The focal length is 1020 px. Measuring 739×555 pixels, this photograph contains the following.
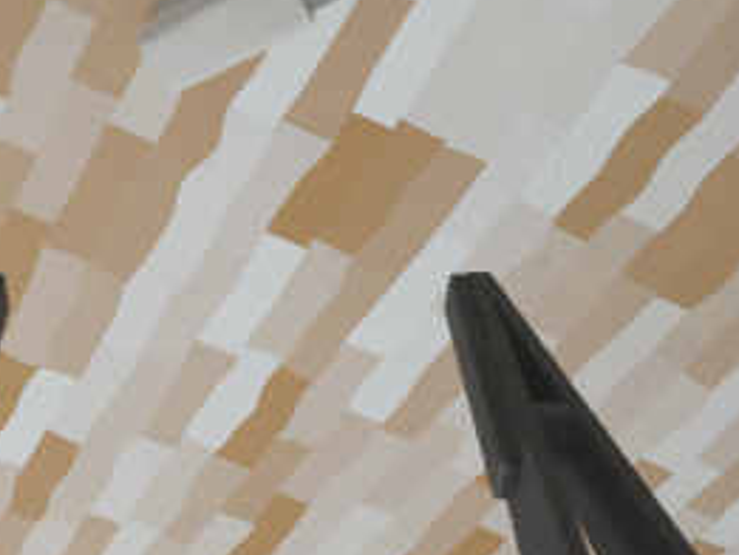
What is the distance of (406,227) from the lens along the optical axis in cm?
21.8

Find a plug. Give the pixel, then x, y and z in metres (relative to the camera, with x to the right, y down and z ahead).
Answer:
[250,12], at (-0.021, -0.046, 0.175)

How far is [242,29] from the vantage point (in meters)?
0.176

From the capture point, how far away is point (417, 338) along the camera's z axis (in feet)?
0.775

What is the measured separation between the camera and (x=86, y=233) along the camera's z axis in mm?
212
